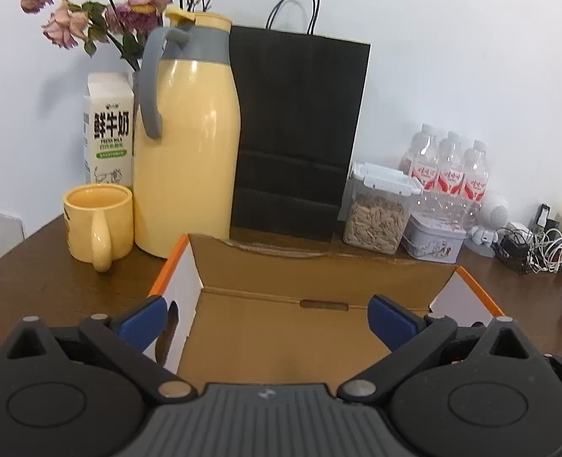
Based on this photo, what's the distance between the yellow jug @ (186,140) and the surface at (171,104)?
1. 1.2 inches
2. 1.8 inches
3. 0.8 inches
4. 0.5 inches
2.
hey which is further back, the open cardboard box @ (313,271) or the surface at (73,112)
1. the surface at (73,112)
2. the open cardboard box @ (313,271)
1.
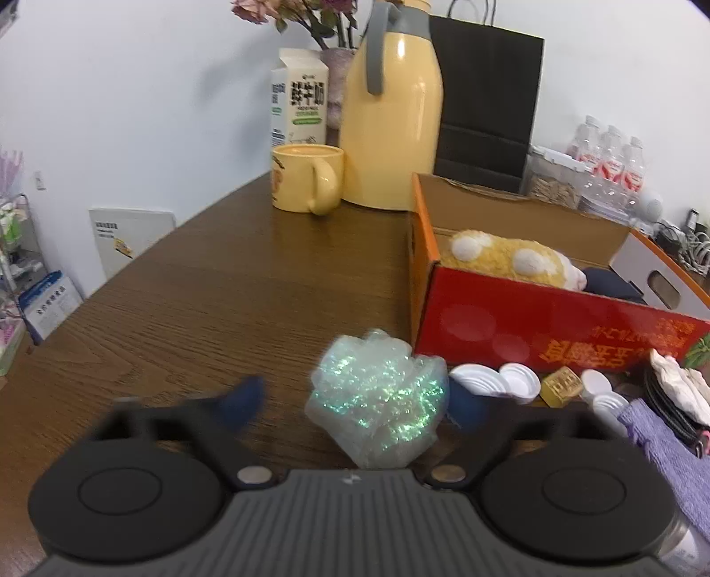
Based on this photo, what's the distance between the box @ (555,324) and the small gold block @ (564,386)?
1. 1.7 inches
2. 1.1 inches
1.
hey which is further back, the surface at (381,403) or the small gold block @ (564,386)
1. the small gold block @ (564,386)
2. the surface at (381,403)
1.
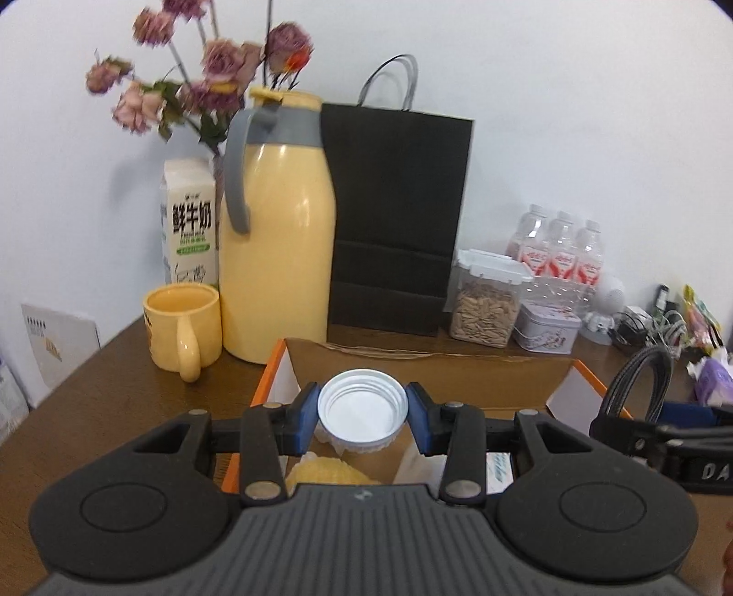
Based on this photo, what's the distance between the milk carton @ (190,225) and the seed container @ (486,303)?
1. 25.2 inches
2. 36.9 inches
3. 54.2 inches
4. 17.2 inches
4.
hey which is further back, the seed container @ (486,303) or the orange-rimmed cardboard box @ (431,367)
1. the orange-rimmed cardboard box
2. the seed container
2.
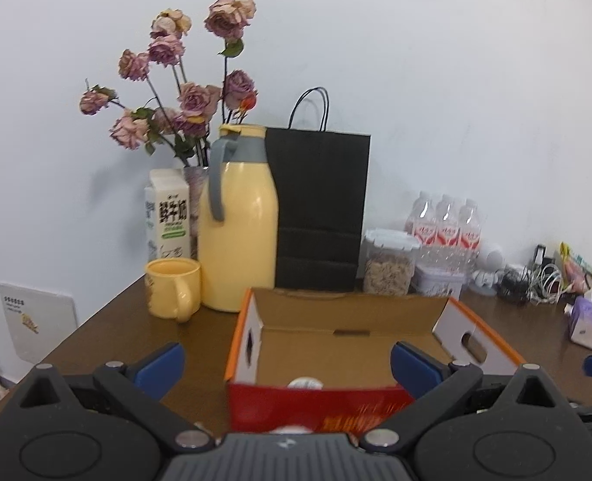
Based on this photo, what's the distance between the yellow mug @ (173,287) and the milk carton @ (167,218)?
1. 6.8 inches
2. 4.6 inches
1.
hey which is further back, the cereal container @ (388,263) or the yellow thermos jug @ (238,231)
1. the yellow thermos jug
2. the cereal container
2.
